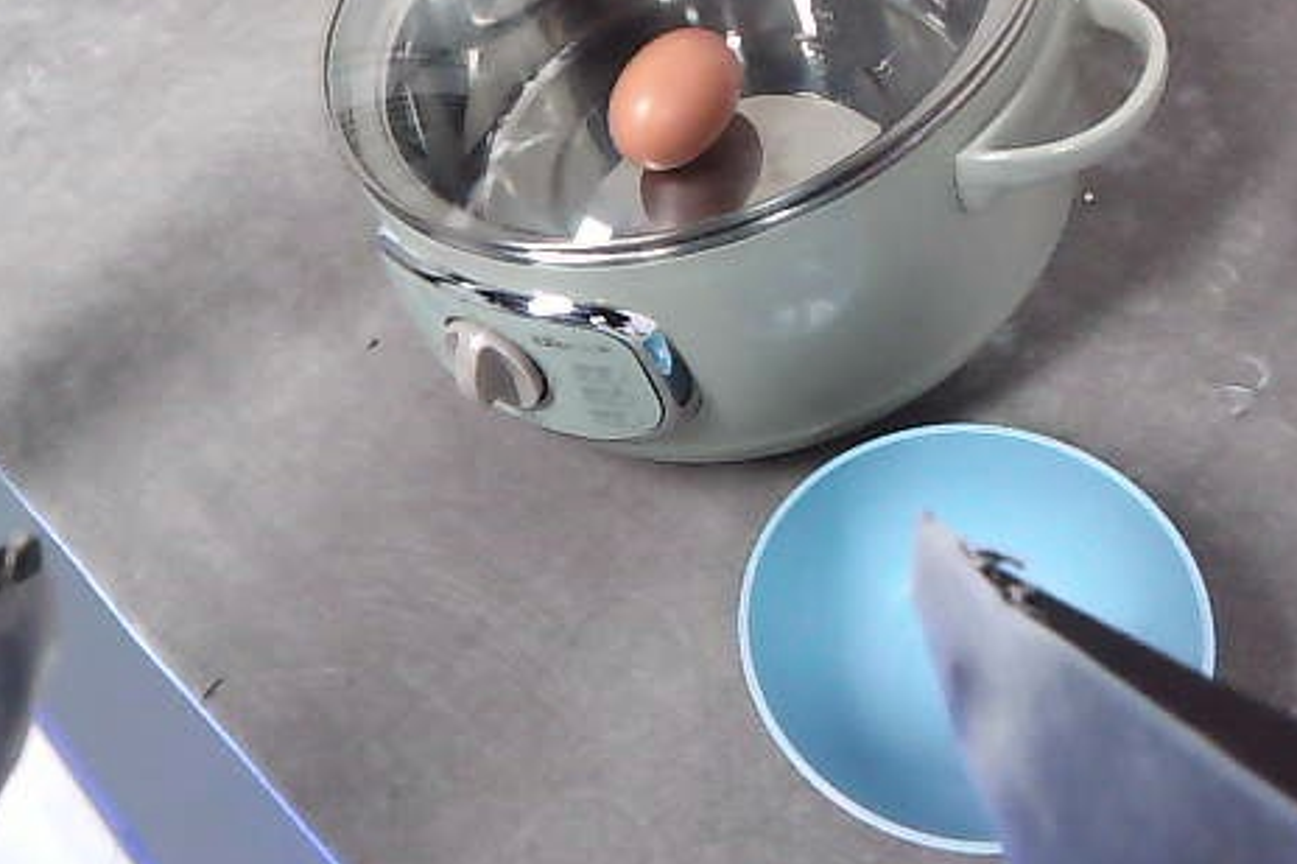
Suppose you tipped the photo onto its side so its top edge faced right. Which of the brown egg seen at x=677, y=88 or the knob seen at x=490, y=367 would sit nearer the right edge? the brown egg
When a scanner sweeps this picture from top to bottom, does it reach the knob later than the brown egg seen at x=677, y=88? yes
